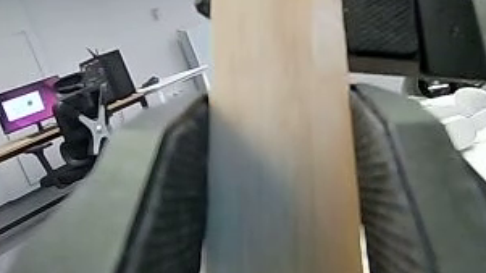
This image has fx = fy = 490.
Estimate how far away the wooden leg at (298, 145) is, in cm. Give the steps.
Real size: about 2.6 cm
Opposite edges: (212, 145), (352, 145)
Size in the image = 352 - 212 = 140 px
Distance from the camera = focal length * real size / size in the image = 490 * 2.6 / 140 = 9.1 cm
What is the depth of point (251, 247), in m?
0.085
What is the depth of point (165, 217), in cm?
6.7
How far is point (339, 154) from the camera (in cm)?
8.7
